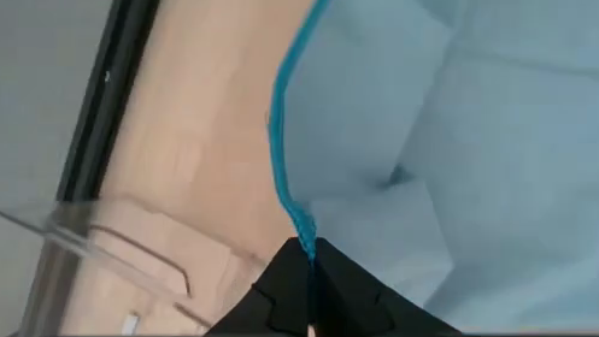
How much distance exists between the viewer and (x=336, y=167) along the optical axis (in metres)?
0.24

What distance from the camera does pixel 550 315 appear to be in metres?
0.23

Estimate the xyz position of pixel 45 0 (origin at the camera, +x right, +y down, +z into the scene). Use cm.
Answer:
(-75.2, -49.8, 111.9)

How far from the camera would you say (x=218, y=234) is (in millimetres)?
264

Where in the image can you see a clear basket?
(65,247)

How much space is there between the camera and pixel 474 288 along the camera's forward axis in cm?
24.1

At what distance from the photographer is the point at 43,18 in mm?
1126

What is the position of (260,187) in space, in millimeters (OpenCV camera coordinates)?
(-26, 12, 256)

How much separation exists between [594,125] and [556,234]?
0.204ft

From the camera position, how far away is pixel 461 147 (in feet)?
0.77

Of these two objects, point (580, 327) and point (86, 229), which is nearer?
point (580, 327)

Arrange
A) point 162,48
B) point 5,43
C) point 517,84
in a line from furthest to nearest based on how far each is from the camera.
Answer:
point 5,43 → point 162,48 → point 517,84

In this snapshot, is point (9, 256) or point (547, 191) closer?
point (547, 191)

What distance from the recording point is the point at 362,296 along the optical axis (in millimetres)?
71

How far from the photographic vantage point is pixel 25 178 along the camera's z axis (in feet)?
3.89

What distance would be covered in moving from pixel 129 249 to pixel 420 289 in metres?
0.20

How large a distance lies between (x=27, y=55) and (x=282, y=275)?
1401 mm

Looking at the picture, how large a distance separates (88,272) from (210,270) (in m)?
0.10
